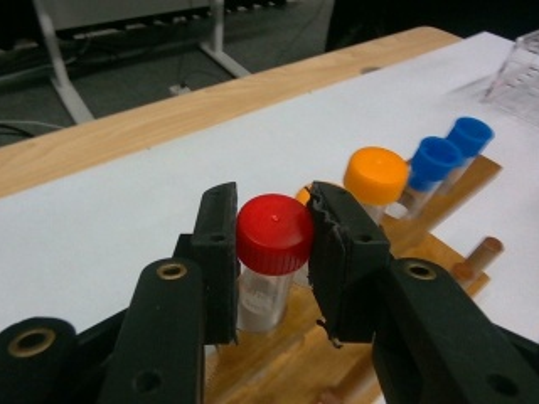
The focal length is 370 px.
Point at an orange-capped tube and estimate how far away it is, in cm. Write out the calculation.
Pixel: (376, 170)
Endpoints: (353, 155), (397, 199)
Span in pixels = sqrt((397 - 353)^2 + (199 - 155)^2) = 62 px
Real span ≈ 2.2 cm
Distance from the camera = focal length * real span / span in pixels = 370 * 2.2 / 62 = 13.1 cm
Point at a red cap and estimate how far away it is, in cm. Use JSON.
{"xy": [275, 224], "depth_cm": 9.3}
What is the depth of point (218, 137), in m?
0.348
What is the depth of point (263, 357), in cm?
11.8
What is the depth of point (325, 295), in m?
0.085
